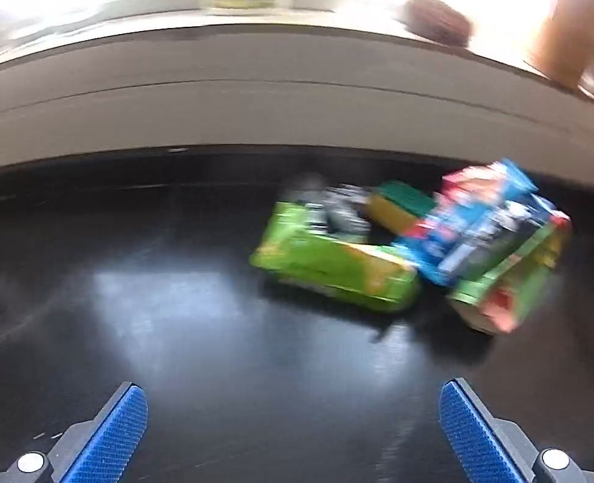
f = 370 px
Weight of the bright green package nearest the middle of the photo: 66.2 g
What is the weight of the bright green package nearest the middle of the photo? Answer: The bright green package weighs 66.2 g.
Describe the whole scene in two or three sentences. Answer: A cluster of colorful packages, including bright green and blue ones, sits on a shiny black surface, along with what looks like a yellow and green sponge. Behind them is a pale ledge with a few blurry items on it. Two blue-padded gripper fingers reach in from the bottom of the view.
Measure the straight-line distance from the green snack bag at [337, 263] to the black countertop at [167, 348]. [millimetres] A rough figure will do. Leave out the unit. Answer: 143
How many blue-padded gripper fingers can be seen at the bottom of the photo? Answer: There are two blue-padded gripper fingers.
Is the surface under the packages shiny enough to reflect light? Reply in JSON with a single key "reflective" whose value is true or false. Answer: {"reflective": true}
